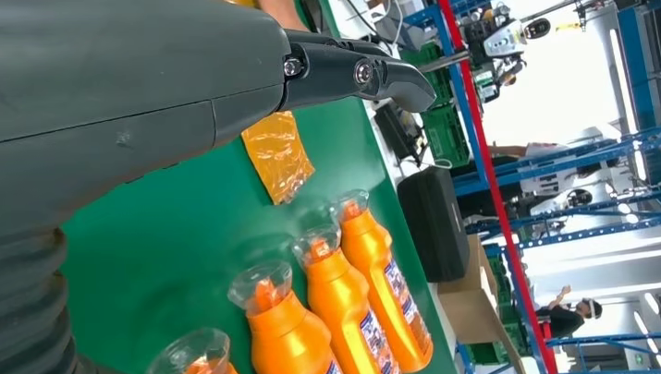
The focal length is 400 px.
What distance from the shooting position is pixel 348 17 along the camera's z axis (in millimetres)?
864

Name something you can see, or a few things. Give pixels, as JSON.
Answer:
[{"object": "bottles", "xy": [307, 355]}]

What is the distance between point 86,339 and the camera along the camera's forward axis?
26.4cm

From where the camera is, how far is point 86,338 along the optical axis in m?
0.264

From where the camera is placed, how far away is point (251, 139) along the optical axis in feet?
1.564
